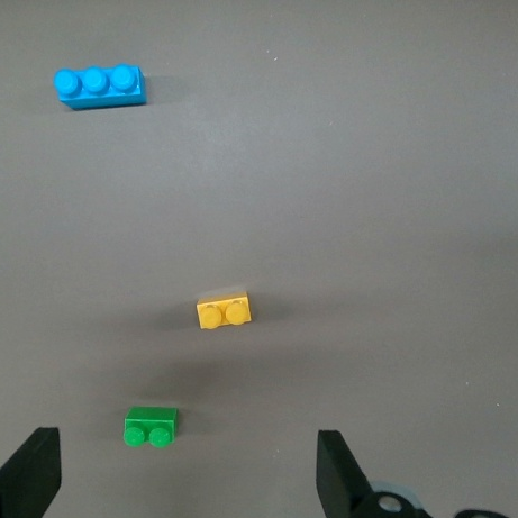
Query: Hey, the gripper's getting a bit close to the green brick seen at (x=148, y=424) — which way should it scoot sideways to line up?
Result: left
Query: in this photo, which way does the yellow block seen at (x=228, y=309) have to slide to end up at the green brick seen at (x=148, y=424): right or left?
Result: left
Query: Going by the picture alone, is the yellow block seen at (x=228, y=309) up or down from the green brick seen at (x=148, y=424)? One word.
Result: up
Query: Does 200 millimeters of forward motion undershoot the green brick seen at (x=148, y=424), in terms of where the gripper's fingertips end up?
Result: yep
